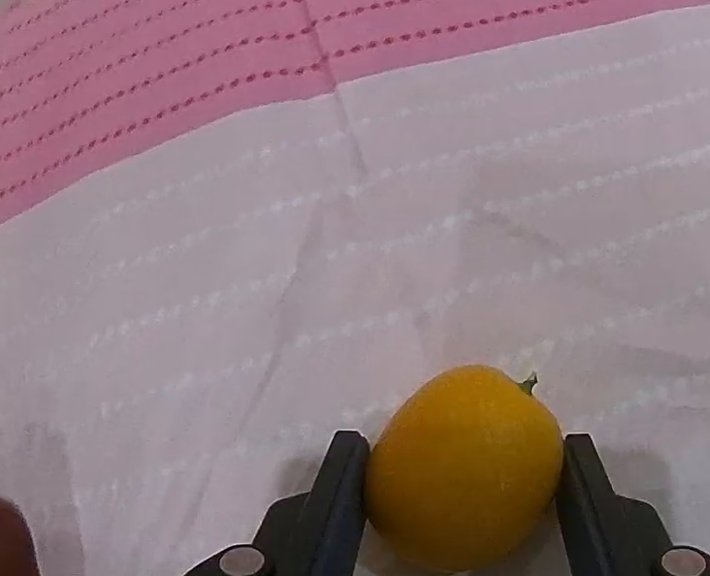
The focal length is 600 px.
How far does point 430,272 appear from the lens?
14.7 cm

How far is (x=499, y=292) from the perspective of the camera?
0.141 meters

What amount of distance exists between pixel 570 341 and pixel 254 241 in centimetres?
8.6

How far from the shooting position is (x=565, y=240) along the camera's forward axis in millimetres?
142

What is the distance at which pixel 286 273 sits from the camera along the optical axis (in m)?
0.154

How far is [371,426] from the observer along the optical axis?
0.133 meters

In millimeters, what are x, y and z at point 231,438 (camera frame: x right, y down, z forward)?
(-30, 36, 139)

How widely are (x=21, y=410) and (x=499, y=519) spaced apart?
13.6cm

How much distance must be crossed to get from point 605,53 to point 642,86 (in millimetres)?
17

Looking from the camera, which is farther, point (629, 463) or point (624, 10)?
point (624, 10)

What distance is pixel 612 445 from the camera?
12.0 centimetres

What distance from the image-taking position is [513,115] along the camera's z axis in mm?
162

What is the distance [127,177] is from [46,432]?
8.1 cm

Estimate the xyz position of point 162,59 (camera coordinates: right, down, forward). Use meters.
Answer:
(-0.073, -0.082, 0.200)

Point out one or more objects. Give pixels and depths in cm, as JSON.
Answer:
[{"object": "smooth orange fruit", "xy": [465, 467], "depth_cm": 9.7}]

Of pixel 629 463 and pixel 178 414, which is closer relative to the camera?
pixel 629 463

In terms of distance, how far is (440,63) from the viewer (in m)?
0.175

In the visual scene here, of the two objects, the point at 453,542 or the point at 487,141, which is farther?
the point at 487,141
